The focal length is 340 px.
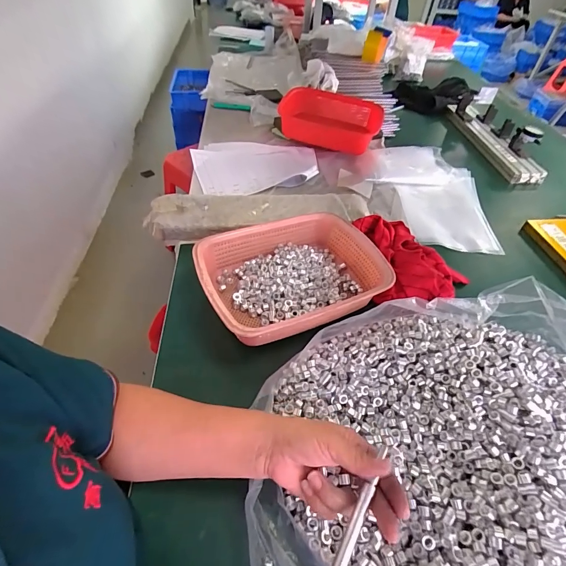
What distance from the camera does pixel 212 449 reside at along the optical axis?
0.35 meters

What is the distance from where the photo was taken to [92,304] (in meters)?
1.46

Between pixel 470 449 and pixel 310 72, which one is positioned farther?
pixel 310 72

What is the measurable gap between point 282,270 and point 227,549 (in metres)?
0.38

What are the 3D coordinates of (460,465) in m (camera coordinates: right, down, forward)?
(0.204, 0.211, 0.392)

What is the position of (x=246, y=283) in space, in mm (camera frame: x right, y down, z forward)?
(-63, 0, 582)

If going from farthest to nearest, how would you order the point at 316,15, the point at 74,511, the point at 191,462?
the point at 316,15 → the point at 191,462 → the point at 74,511

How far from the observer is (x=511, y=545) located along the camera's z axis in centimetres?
32.2

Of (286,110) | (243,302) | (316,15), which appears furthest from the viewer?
(316,15)

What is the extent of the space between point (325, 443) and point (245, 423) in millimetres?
85

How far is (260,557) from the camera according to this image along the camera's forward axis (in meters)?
0.34

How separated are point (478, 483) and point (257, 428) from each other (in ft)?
0.83

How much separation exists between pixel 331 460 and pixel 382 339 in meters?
0.21

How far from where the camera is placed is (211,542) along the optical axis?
0.36 metres

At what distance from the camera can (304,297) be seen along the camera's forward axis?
558 millimetres

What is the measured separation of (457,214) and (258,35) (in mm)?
1577

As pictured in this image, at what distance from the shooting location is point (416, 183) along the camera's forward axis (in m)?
0.89

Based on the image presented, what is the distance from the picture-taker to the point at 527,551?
0.32 meters

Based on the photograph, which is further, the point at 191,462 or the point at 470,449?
the point at 470,449

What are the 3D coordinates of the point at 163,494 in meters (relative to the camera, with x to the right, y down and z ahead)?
(-0.135, 0.239, 0.383)

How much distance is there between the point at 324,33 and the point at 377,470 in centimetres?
157.4

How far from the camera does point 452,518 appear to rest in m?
0.35

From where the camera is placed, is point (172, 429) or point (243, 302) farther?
point (243, 302)
